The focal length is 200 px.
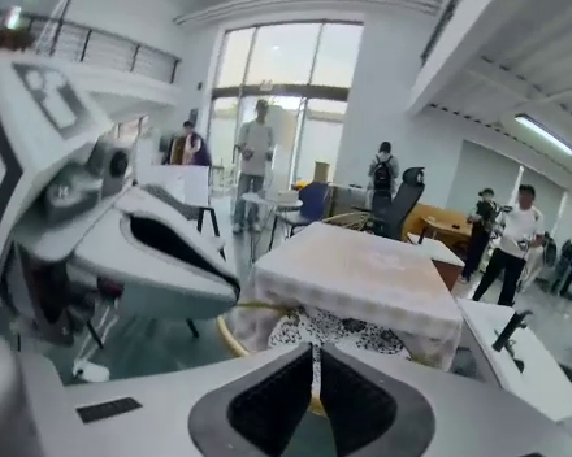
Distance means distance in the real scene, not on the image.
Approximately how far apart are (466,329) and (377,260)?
56.0 cm

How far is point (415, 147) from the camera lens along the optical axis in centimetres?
315.0

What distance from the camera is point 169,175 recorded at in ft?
8.82

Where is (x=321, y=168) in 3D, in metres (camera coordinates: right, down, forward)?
(0.688, -1.210, 3.784)

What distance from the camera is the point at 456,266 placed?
1.25 meters

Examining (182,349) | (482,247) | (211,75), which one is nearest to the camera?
(182,349)

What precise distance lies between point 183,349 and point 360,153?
3992mm

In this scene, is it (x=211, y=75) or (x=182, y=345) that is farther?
(x=211, y=75)

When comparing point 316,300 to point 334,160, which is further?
point 334,160

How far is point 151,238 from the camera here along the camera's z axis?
139 millimetres

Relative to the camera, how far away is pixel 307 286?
0.52 metres

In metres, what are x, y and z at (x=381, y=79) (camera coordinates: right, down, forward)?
(1.727, -2.947, 3.057)

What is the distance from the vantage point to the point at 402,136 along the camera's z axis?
319.8 centimetres

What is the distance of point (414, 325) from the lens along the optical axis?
0.40 metres

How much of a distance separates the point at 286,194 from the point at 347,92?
139.93 inches

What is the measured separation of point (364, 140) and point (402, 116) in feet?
2.91

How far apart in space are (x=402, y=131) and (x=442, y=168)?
1072 millimetres

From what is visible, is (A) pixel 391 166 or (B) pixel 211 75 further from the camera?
(B) pixel 211 75

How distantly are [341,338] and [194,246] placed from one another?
0.58 m

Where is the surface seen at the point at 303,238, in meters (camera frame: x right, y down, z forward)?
(0.075, 0.042, 0.839)

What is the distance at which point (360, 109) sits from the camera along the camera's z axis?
3.38 metres

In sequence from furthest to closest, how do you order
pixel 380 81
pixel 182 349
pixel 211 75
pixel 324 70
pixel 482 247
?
1. pixel 211 75
2. pixel 324 70
3. pixel 380 81
4. pixel 482 247
5. pixel 182 349

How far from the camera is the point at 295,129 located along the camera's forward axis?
415.3 cm
